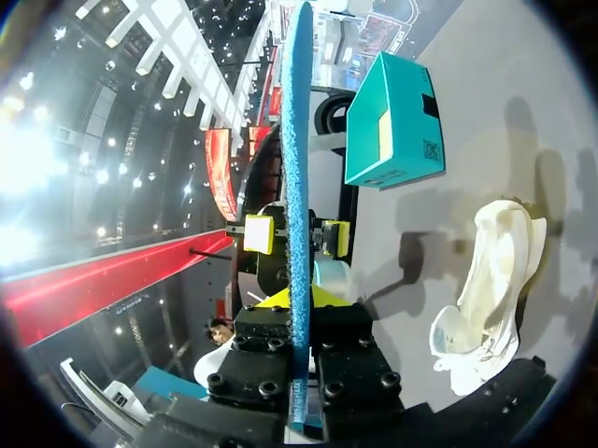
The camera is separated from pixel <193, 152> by 236.6 inches.
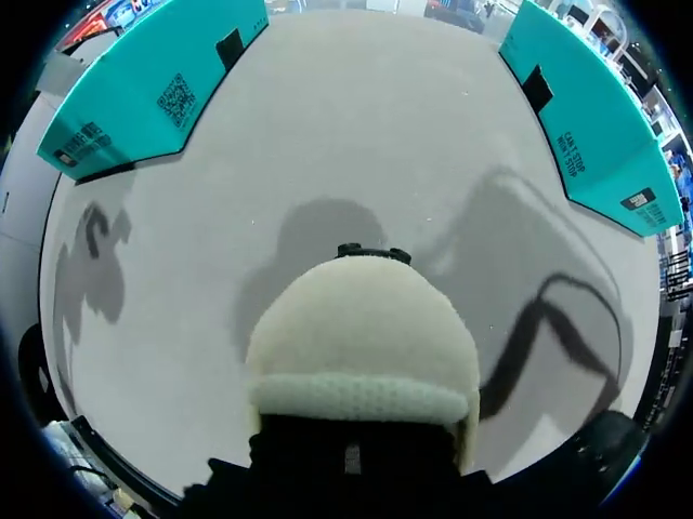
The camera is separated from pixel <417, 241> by 5.9 inches.
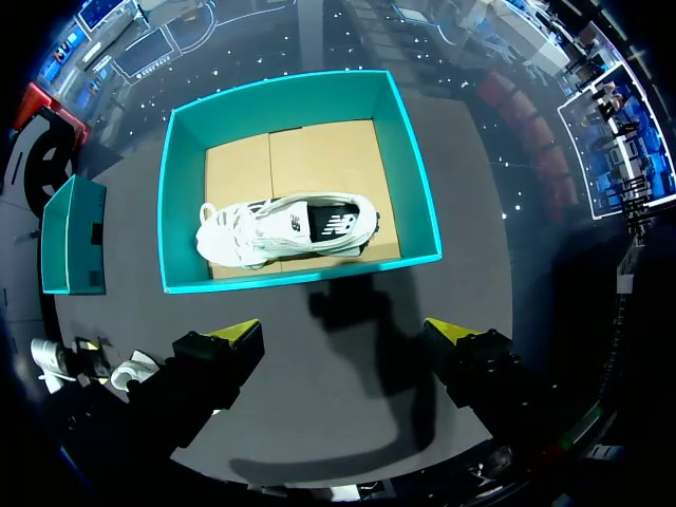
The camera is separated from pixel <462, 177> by 16.6 inches.
